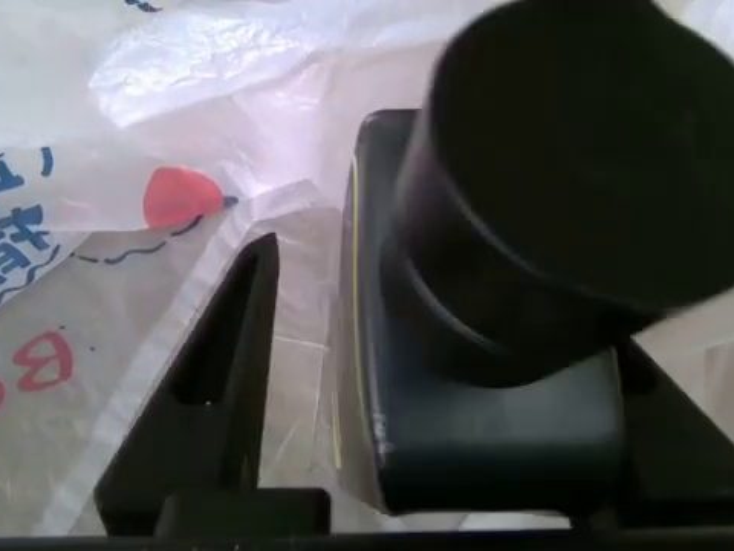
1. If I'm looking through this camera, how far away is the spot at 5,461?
Estimated at 0.133m.
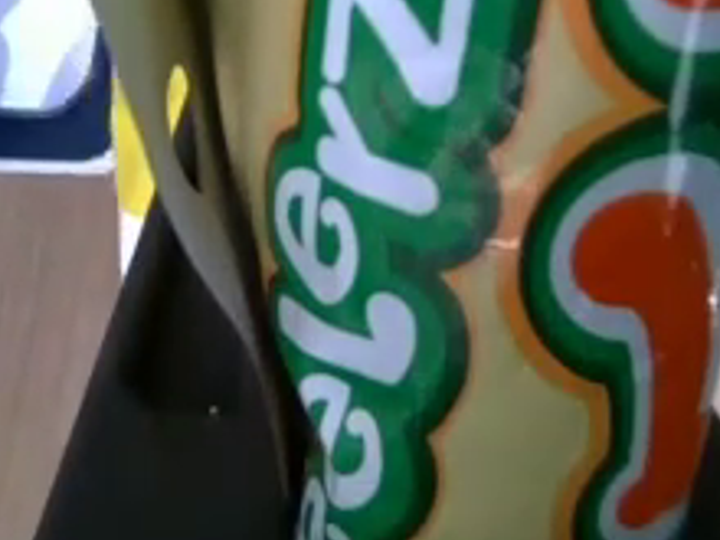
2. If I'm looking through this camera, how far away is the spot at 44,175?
Estimated at 0.272m.
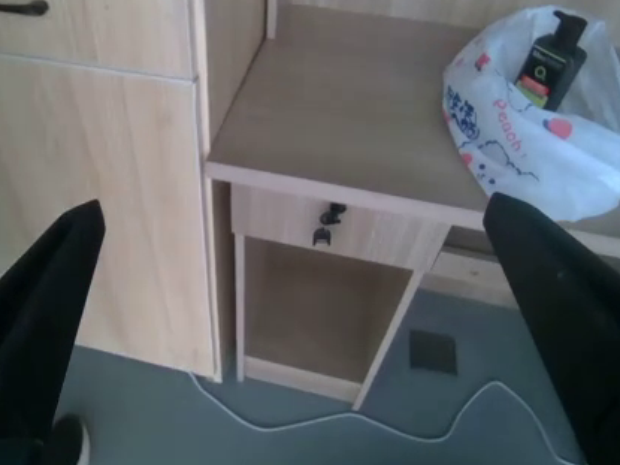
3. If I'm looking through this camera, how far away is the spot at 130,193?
Estimated at 0.608m.
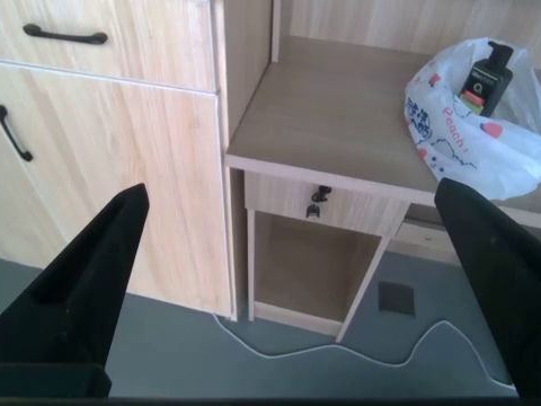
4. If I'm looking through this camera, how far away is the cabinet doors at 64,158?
Estimated at 0.642m.
